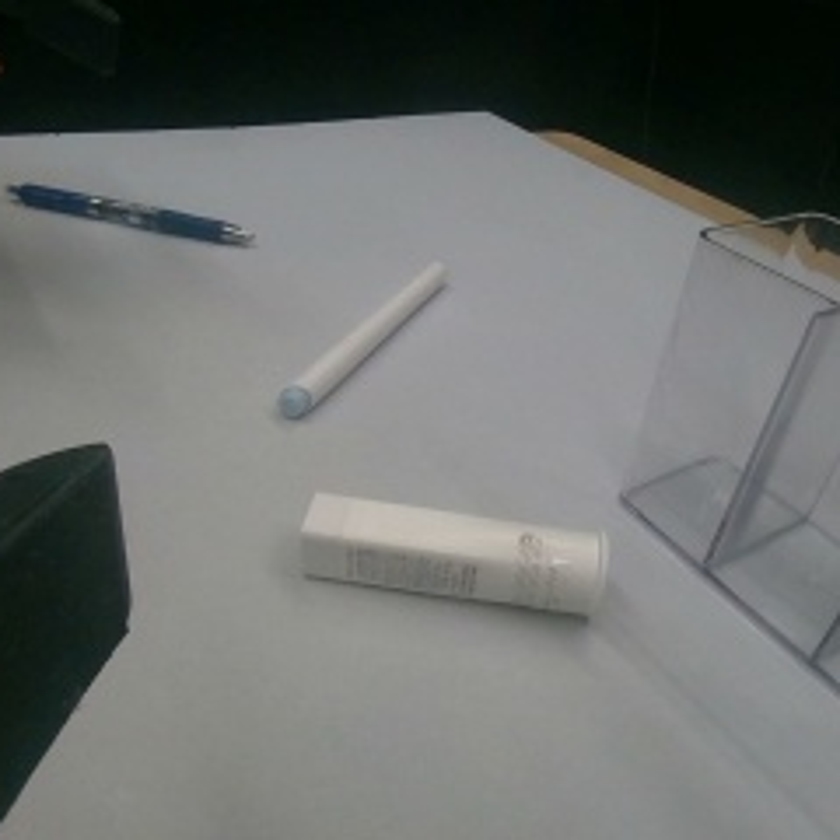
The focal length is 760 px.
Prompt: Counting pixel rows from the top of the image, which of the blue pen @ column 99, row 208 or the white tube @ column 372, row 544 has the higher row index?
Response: the white tube

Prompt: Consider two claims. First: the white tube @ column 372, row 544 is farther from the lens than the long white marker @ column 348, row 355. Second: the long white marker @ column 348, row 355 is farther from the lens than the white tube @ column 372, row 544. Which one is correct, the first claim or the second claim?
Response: the second claim

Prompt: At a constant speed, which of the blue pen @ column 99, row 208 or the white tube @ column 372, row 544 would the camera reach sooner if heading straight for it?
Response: the white tube

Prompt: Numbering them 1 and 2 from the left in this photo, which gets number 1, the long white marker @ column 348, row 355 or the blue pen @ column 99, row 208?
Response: the blue pen

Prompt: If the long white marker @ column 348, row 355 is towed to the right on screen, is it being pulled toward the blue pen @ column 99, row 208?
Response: no

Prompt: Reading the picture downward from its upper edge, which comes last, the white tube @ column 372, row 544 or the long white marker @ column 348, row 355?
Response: the white tube

